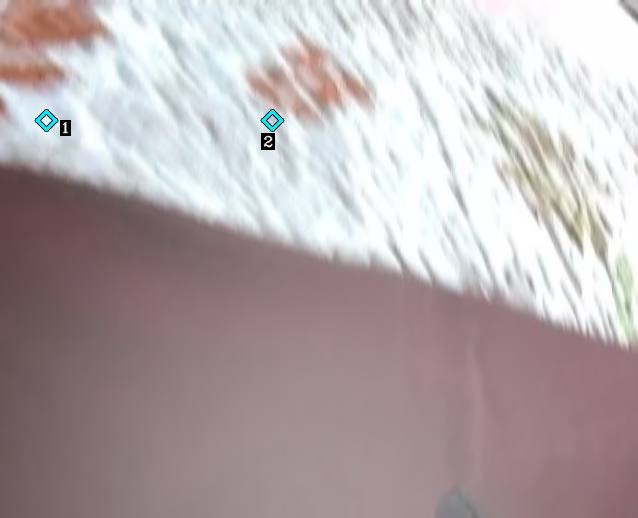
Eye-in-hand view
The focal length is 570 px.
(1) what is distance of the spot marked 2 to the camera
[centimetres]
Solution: Depth: 28.5 centimetres.
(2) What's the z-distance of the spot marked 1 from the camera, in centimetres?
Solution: Maybe 23.1 centimetres.
